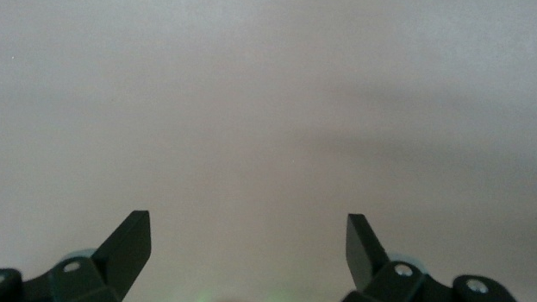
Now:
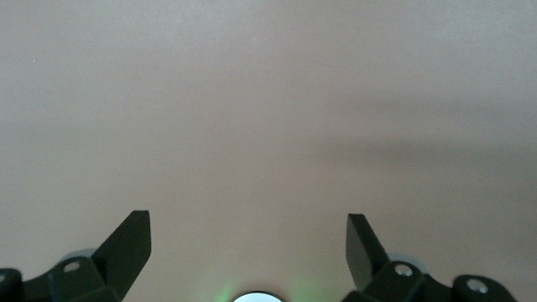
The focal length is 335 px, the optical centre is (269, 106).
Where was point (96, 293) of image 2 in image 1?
on the gripper
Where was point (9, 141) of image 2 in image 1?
out of view
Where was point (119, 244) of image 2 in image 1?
on the gripper
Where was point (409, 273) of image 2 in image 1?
on the gripper
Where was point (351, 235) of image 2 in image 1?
on the gripper
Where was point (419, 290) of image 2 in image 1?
on the gripper
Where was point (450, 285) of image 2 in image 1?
on the gripper
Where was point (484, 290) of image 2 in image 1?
on the gripper
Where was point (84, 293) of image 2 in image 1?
on the gripper
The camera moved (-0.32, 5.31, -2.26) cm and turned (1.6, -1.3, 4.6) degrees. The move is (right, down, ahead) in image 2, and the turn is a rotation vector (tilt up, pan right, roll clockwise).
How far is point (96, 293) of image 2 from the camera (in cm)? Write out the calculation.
Same point in image 1: it moves with the camera, so can't triangulate
Depth ≈ 8.6 cm
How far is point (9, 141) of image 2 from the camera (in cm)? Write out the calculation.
Same point in image 1: out of view, so can't triangulate
Depth ≈ 67.8 cm
